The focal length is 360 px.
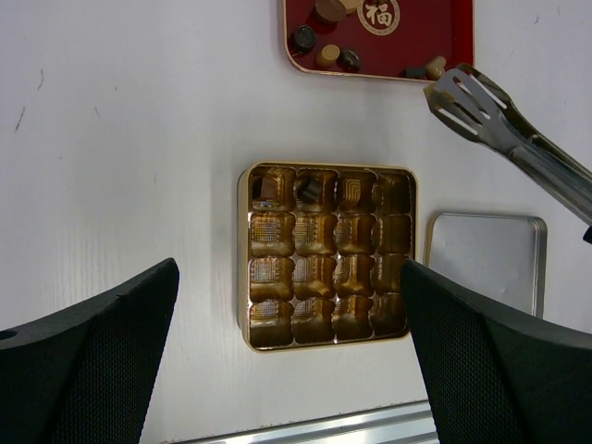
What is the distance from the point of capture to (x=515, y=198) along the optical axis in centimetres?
48.3

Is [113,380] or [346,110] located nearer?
[113,380]

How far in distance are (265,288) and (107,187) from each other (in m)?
0.182

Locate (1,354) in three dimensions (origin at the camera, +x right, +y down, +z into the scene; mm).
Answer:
(-50, 22, 60)

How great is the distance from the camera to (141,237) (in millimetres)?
356

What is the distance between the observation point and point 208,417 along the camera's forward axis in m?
0.380

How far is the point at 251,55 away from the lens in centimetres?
38.1

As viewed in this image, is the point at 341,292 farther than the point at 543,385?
Yes

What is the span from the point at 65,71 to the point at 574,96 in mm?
634

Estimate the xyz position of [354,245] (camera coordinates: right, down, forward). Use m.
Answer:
(0.063, 0.024, 0.398)

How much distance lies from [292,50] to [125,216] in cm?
24.5

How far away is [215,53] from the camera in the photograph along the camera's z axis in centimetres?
37.0

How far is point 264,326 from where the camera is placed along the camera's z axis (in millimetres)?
374

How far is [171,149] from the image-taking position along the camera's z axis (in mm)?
362

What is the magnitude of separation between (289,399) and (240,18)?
415mm

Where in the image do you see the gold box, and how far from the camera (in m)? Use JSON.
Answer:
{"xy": [328, 255], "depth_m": 0.393}

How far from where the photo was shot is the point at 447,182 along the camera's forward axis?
0.452m

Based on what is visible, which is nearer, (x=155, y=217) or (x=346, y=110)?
(x=155, y=217)
